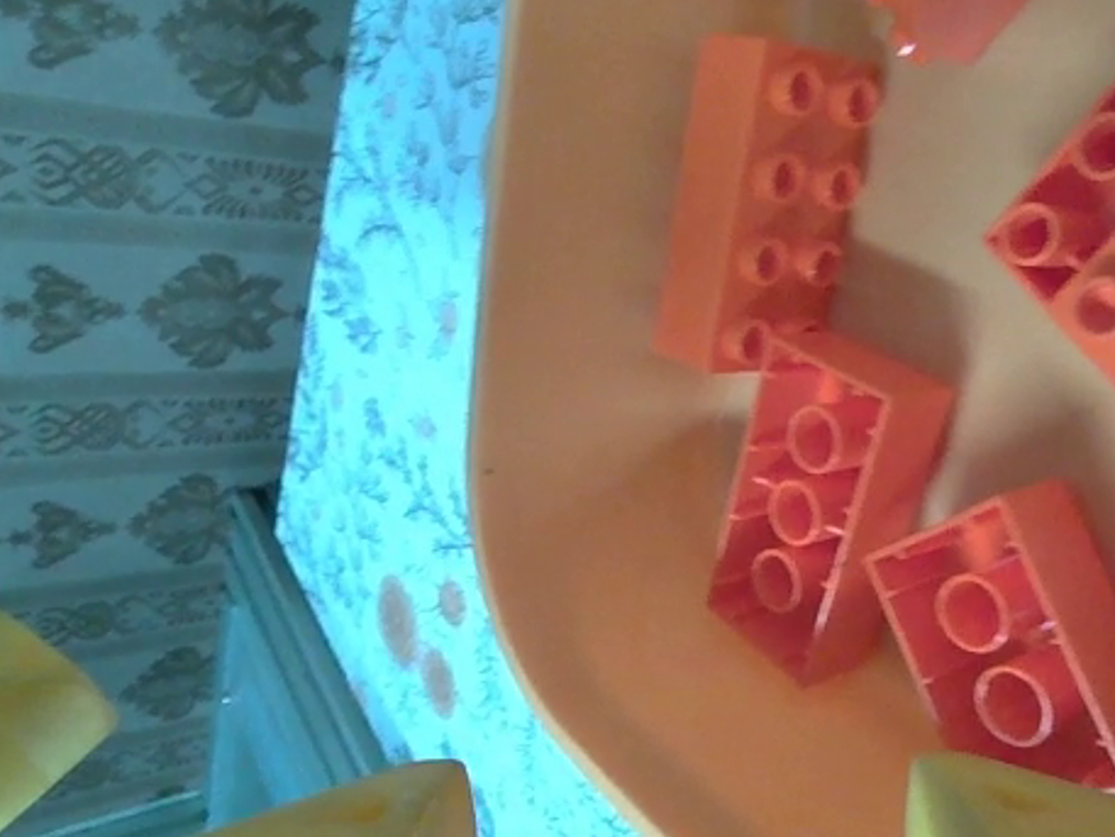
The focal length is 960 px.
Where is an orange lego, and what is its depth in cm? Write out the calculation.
Location: (781, 113)
Edges: (736, 368), (795, 46)
Apparent size = sqrt((795 - 736)^2 + (368 - 46)^2) = 327 px
Actual size ≈ 6.1 cm
Distance from the camera = focal length * actual size / apparent size = 960 * 6.1 / 327 = 17.9 cm
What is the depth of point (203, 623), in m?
0.624
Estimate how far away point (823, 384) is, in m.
0.184
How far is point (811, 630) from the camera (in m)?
0.189
